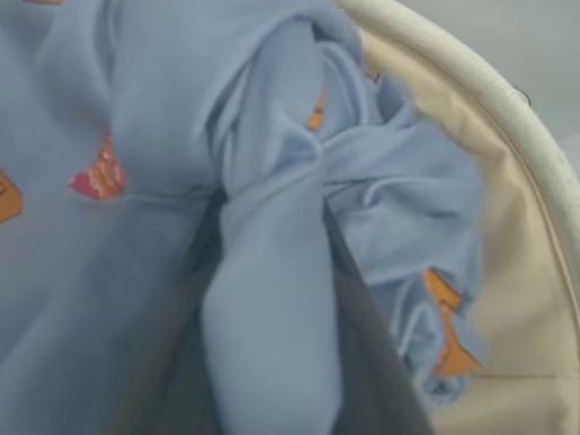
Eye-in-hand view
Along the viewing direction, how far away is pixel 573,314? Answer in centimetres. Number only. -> 20.4
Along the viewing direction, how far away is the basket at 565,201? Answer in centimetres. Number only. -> 19.9
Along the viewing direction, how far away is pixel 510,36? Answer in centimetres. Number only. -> 24.6
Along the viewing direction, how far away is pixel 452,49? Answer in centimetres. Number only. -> 20.1
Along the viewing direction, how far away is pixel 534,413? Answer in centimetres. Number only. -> 20.8
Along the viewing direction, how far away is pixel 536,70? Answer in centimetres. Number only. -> 28.0
